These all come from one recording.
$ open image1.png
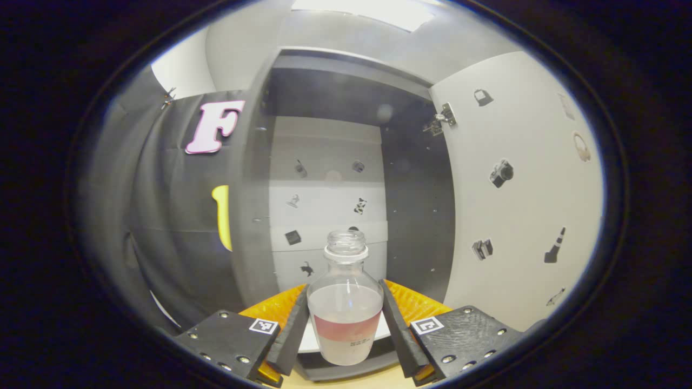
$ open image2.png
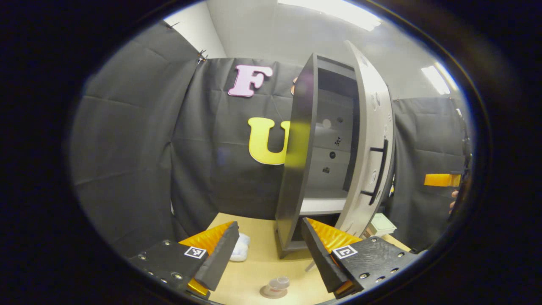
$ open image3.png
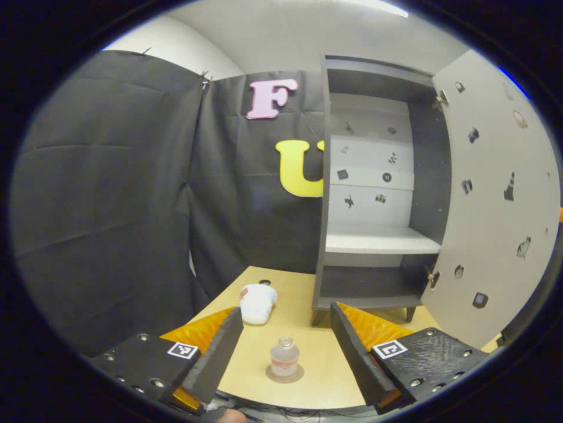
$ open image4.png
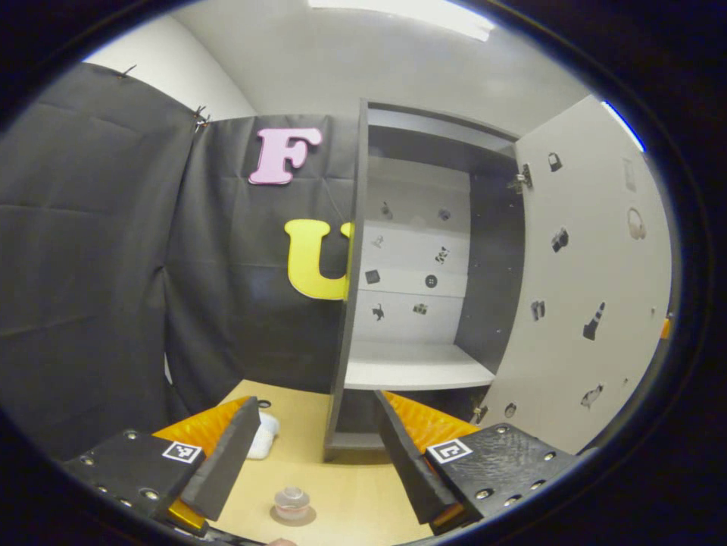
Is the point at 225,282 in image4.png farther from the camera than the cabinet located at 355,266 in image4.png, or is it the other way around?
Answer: the point at 225,282 in image4.png
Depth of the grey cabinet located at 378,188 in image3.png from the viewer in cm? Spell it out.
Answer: sixty-eight centimetres
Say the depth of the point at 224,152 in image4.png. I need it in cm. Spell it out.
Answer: eighty-five centimetres
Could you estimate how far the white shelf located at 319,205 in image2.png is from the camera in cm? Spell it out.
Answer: forty-eight centimetres
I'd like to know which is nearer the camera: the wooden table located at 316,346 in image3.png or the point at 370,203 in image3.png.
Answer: the wooden table located at 316,346 in image3.png
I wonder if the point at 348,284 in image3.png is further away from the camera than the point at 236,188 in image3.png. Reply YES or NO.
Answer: NO
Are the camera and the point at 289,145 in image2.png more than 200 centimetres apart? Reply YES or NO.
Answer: NO
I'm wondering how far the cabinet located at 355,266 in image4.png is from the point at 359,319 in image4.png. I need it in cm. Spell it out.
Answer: thirty-seven centimetres
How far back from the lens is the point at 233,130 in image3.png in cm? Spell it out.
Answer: ninety-eight centimetres
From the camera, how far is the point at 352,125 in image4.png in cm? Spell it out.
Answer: ninety-five centimetres
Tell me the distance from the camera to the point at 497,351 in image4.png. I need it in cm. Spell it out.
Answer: fifty centimetres
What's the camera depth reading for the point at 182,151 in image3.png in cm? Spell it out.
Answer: ninety-five centimetres
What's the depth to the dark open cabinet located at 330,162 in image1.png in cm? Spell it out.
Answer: fifty-four centimetres
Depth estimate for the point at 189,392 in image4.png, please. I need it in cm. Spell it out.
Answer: eighty centimetres
